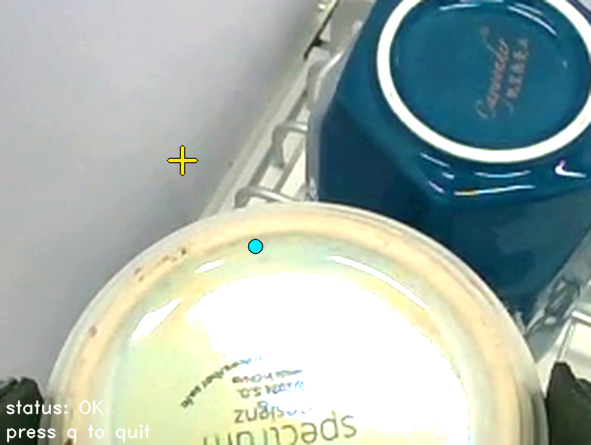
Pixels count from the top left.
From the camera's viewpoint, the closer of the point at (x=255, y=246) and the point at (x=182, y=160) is the point at (x=255, y=246).
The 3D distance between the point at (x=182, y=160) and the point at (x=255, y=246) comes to 42.7 centimeters.
